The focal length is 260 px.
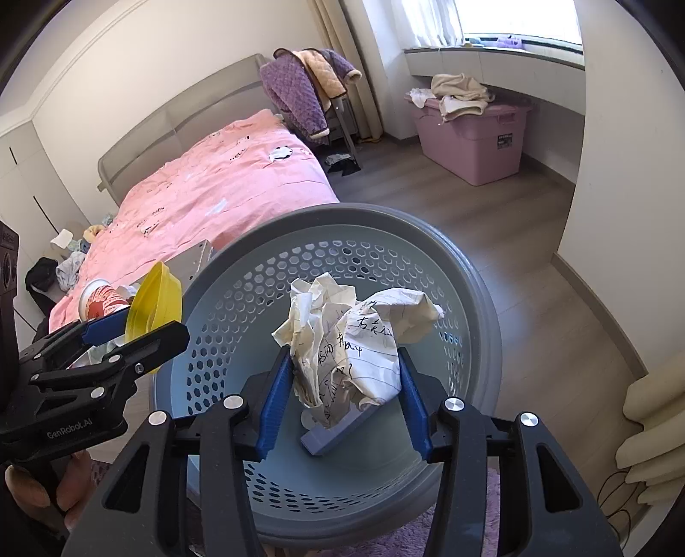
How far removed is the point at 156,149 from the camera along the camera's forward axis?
1.652m

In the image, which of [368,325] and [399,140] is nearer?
[368,325]

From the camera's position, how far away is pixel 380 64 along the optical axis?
1.318 metres

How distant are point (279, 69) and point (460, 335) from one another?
1.534m

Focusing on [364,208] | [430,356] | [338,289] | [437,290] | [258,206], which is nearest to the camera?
[338,289]

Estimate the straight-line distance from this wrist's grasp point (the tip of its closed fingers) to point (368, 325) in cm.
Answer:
3.2

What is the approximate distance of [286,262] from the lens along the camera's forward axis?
0.271 meters

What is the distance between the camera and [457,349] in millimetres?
169

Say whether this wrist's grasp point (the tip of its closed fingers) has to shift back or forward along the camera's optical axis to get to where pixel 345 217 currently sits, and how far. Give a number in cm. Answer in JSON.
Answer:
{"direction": "forward", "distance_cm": 9.9}

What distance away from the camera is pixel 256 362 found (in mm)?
294

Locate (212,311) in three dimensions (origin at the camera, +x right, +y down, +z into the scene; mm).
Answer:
(-131, 24, 241)

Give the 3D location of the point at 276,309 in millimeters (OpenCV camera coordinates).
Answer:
(-77, 27, 299)

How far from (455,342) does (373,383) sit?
4.35 inches

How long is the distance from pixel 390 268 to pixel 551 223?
1.202 meters

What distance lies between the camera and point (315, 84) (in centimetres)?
110.2

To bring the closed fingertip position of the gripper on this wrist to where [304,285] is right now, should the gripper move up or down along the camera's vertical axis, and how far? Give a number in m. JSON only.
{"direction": "up", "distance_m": 0.037}

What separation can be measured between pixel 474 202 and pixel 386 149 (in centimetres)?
96.6

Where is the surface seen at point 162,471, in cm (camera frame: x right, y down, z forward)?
(-4.5, 4.5, 4.1)

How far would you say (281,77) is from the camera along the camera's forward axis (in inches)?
41.30

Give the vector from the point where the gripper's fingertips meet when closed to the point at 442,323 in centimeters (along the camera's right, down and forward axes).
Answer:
(8.1, -0.7, 7.7)

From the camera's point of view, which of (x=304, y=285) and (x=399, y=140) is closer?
(x=304, y=285)

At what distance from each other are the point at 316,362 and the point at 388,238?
5.66 inches

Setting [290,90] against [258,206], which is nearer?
[258,206]

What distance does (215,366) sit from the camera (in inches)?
9.49

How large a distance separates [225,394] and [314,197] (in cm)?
44.8

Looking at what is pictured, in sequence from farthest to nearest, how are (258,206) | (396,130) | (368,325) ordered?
(396,130) → (258,206) → (368,325)

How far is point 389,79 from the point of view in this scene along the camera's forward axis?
1380 mm
